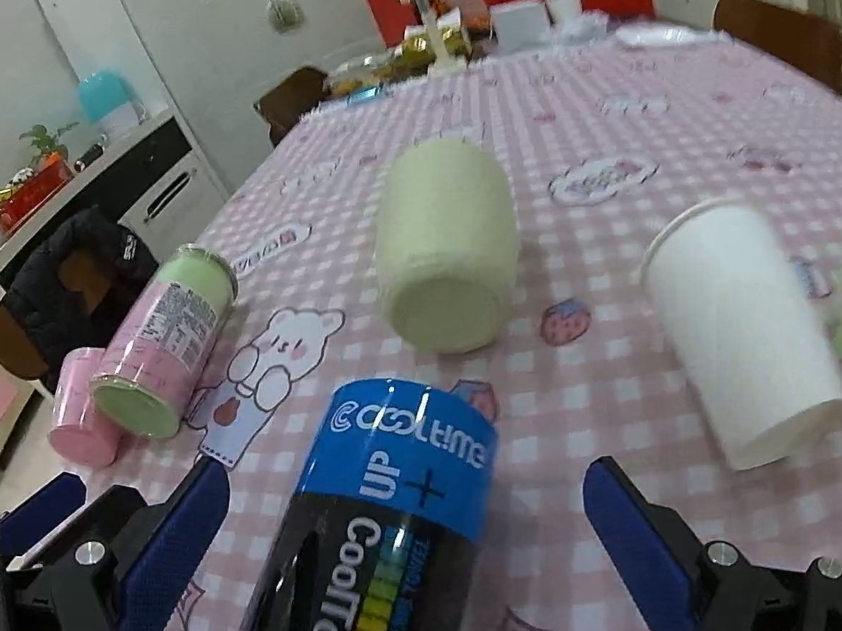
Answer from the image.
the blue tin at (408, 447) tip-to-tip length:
5.6 centimetres
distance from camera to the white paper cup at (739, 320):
11.8 centimetres
